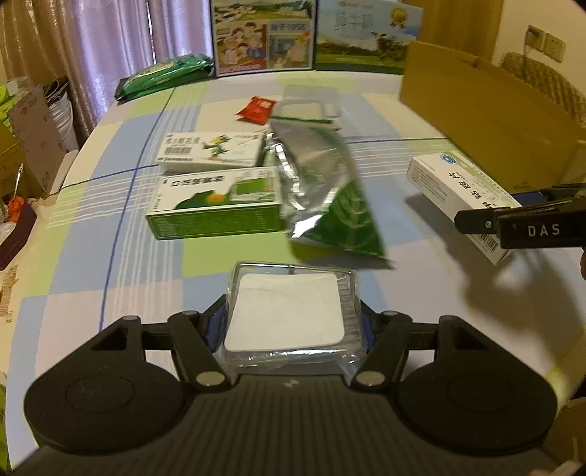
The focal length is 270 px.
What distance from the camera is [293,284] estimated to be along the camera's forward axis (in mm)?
139

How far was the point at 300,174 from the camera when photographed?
0.237m

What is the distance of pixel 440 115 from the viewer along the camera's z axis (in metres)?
0.366

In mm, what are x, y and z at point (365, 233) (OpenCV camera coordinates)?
(57, 0, 207)

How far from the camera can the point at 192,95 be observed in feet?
1.458

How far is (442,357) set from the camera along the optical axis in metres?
0.064

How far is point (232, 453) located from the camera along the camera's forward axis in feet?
0.123

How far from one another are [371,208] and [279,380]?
0.222 meters

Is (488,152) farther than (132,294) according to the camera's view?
Yes

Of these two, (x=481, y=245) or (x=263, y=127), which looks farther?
(x=263, y=127)

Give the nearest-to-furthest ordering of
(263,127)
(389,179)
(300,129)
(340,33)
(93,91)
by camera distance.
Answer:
(300,129)
(389,179)
(263,127)
(340,33)
(93,91)

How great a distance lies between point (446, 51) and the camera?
374 mm

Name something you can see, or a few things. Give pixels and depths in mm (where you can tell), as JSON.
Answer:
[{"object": "table", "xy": [403, 121], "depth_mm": 393}, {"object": "green packet", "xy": [165, 75], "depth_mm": 453}, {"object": "clear plastic case", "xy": [291, 315]}, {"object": "white box", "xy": [212, 152], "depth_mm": 259}, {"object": "green box", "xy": [216, 205], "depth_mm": 211}, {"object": "red sachet", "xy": [256, 109], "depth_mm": 362}]

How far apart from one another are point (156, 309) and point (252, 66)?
531 mm

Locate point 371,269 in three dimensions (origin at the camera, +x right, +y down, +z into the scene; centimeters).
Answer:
(6.3, 2.8, 20.9)

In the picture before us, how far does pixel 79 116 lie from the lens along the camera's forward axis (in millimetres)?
1068

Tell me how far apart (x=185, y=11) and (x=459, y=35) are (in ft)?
4.078

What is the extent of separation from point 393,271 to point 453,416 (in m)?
0.174
